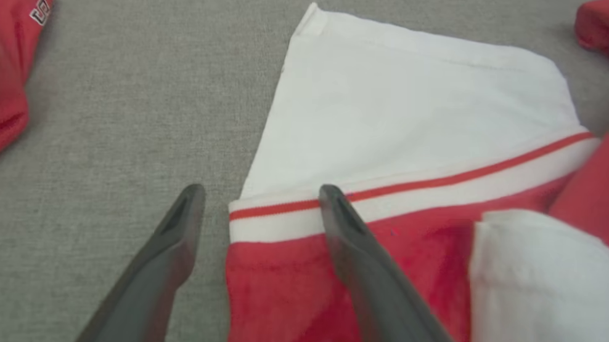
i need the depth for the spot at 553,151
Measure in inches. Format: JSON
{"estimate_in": 5.3}
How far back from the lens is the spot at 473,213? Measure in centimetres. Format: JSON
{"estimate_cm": 11.7}
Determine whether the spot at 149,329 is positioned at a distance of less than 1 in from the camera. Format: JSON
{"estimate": false}
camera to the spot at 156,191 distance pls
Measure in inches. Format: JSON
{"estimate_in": 4.7}
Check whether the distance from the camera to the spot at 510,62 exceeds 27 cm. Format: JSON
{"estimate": false}
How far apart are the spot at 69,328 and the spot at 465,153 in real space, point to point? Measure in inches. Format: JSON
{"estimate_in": 6.5}
